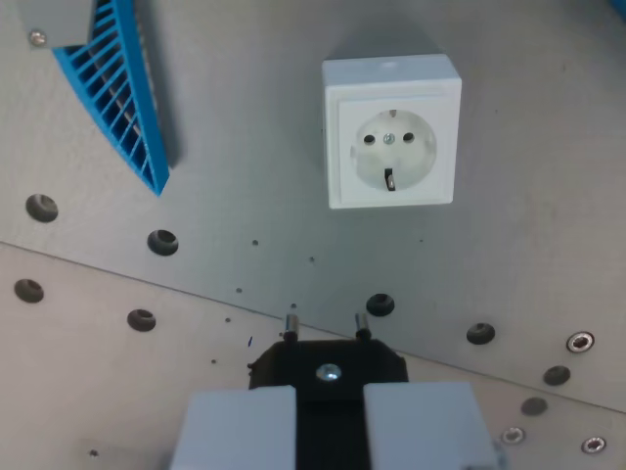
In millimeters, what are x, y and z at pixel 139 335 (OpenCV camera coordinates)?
(-116, 63, 391)

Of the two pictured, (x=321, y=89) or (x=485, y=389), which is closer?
(x=321, y=89)

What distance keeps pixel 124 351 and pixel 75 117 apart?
0.159 meters

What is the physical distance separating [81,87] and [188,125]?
2.34 inches

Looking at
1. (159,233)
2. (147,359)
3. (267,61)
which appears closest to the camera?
(267,61)

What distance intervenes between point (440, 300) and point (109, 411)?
246 millimetres

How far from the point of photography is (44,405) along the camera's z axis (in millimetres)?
422

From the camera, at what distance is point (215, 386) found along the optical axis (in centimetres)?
41.1

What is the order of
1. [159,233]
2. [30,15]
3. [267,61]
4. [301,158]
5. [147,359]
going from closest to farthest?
[30,15]
[267,61]
[301,158]
[159,233]
[147,359]

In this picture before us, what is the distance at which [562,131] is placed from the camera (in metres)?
0.322

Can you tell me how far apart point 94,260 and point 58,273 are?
26mm

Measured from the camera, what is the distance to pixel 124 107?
287mm

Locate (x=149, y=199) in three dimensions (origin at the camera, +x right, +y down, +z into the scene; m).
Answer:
(-0.097, -0.024, 0.343)

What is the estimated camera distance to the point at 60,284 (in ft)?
1.222

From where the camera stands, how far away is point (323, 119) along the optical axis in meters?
0.315

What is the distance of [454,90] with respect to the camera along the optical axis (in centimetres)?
26.4

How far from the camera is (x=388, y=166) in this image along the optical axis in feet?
0.970

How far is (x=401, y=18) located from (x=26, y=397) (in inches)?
13.86

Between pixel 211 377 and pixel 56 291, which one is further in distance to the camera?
pixel 211 377

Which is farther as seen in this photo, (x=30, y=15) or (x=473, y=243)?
(x=473, y=243)

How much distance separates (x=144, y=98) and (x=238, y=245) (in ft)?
0.339

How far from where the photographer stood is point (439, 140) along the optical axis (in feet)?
0.895

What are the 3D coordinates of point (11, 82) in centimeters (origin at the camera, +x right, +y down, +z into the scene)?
(-16.0, -8.2, 31.2)
